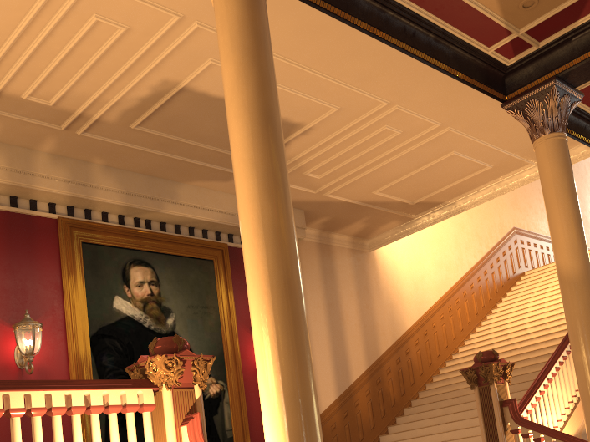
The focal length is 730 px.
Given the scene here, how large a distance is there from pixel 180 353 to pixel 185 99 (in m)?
3.83

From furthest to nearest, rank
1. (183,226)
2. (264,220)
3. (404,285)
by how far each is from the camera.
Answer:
(404,285) > (183,226) > (264,220)

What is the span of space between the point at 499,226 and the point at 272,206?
1342 cm

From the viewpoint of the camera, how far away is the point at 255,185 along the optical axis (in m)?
4.66

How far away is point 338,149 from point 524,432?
439 centimetres

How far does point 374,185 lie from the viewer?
11137 mm

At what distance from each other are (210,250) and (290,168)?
1.63m

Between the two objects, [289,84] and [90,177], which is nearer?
[289,84]

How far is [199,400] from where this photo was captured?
5231 mm

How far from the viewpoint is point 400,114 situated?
30.1 feet

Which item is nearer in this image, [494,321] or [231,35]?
[231,35]

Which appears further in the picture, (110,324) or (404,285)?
(404,285)

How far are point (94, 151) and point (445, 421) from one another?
6648 millimetres

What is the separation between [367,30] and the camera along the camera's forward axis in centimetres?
683

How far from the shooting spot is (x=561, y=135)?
7975 millimetres

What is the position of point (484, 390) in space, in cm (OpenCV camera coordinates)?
(218, 190, 798)

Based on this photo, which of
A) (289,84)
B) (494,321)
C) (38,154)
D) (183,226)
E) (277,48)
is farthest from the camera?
(494,321)

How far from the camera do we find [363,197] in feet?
37.8

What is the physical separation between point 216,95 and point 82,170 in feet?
6.82

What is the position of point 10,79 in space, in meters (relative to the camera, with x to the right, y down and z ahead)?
(-2.73, -1.30, 7.60)

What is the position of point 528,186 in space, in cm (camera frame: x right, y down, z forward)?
(594, -88, 1875)

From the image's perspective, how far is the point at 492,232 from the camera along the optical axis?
16784 millimetres

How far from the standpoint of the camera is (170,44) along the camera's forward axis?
24.2ft
